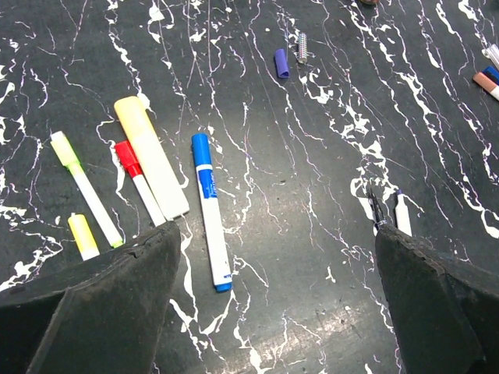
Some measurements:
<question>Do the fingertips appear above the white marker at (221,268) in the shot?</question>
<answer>yes</answer>
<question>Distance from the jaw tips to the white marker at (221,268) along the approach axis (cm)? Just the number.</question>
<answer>5.1</answer>
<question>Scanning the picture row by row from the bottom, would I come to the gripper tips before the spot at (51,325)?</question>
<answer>no</answer>
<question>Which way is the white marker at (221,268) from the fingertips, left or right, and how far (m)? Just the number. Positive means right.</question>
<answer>-0.050</answer>
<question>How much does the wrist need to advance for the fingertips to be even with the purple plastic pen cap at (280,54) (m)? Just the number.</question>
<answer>0.271</answer>
